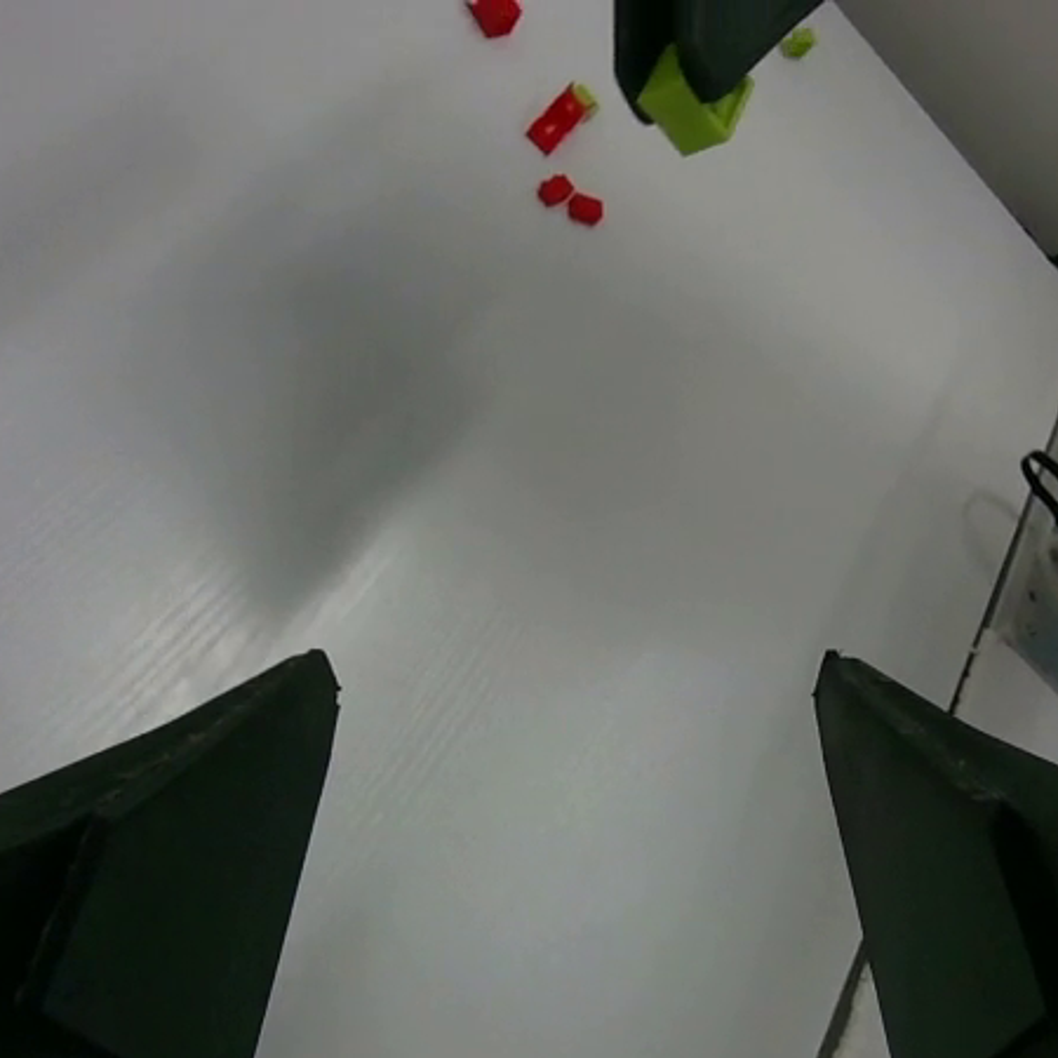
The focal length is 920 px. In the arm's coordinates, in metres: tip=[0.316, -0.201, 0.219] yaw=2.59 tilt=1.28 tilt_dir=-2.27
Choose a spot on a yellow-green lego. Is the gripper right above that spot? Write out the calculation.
Yellow-green lego: pixel (694, 128)
Spot straight below the gripper: (322, 812)
Gap right in the picture ≈ 0.018 m
Gap up in the picture ≈ 0.111 m
Picture right, in the arm's axes = (cos(yaw), sin(yaw)) = (cos(2.59), sin(2.59)) = (-0.852, 0.524)
Picture up, in the arm's axes = (-sin(yaw), cos(yaw)) = (-0.524, -0.852)
Move = gap right * picture right + gap up * picture up = 0.018 * (-0.852, 0.524) + 0.111 * (-0.524, -0.852) = (-0.073, -0.085) m
Target = tip + move = (0.316, -0.201) + (-0.073, -0.085) = (0.243, -0.286) m
Distance to move = sqrt((-0.073)^2 + (-0.085)^2) = 0.112 m
Lined up (within 0.02 m)? 0.112 >= 0.02, so no
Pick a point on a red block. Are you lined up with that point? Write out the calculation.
Red block: pixel (586, 210)
Spot straight below the gripper: (322, 812)
Gap right in the picture ≈ 0.096 m
Gap up in the picture ≈ 0.298 m
Picture right, in the arm's axes = (cos(yaw), sin(yaw)) = (cos(2.59), sin(2.59)) = (-0.852, 0.524)
Picture up, in the arm's axes = (-sin(yaw), cos(yaw)) = (-0.524, -0.852)
Move = gap right * picture right + gap up * picture up = 0.096 * (-0.852, 0.524) + 0.298 * (-0.524, -0.852) = (-0.238, -0.204) m
Target = tip + move = (0.316, -0.201) + (-0.238, -0.204) = (0.078, -0.405) m
Distance to move = sqrt((-0.238)^2 + (-0.204)^2) = 0.313 m
Lined up (within 0.02 m)? 0.313 >= 0.02, so no
